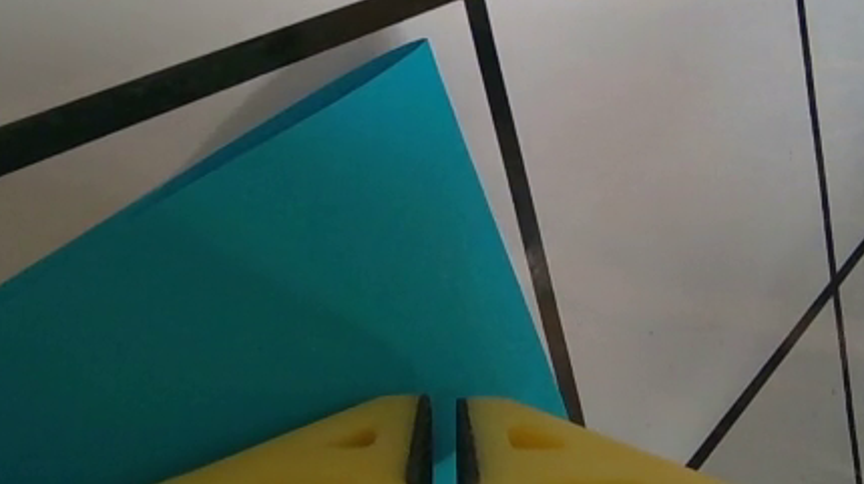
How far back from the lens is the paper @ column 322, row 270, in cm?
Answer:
8.4 cm
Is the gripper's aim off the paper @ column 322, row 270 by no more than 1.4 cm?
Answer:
no
